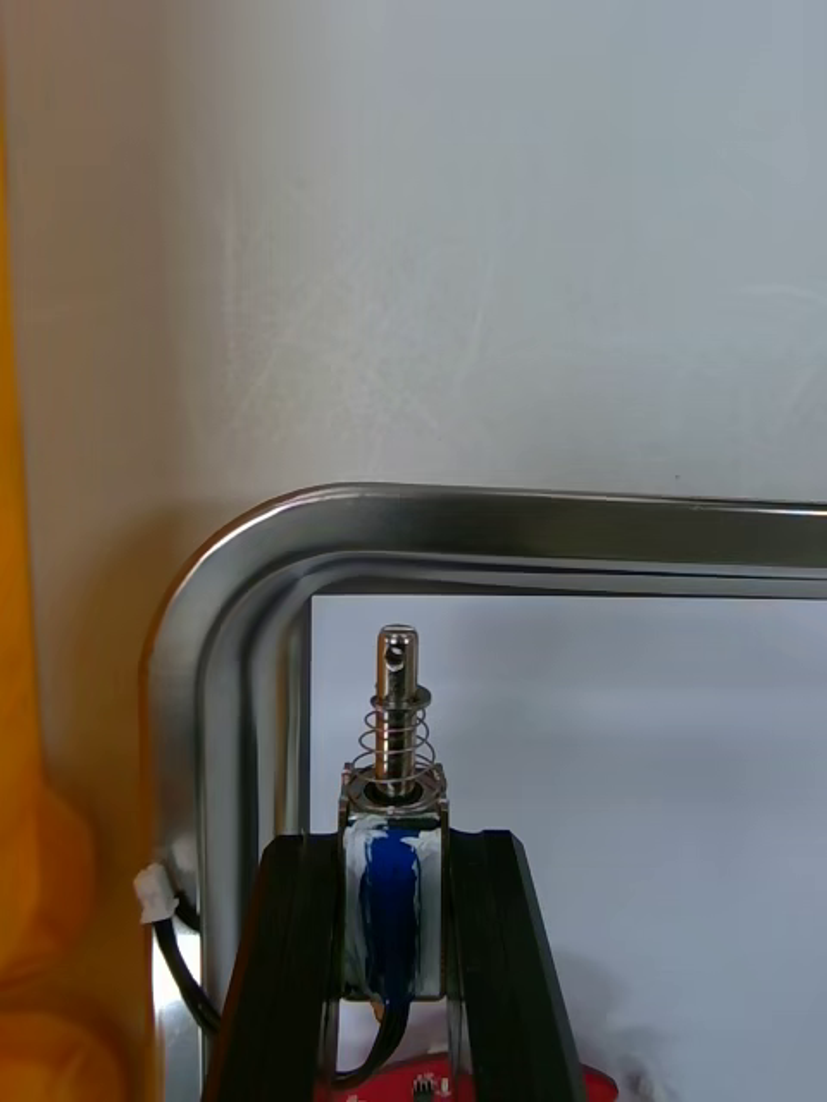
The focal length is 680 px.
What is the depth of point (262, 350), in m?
0.14
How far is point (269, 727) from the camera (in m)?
0.15
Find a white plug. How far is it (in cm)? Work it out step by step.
Location: (162, 906)
Opposite edges: (150, 865), (160, 919)
Size in the image = √((160 - 150)² + (919 - 865)²) = 55 px
Actual size ≈ 1.1 cm
Distance from the camera = focal length · actual size / size in the image = 680 · 1.1 / 55 = 13.6 cm
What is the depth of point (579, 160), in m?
0.14
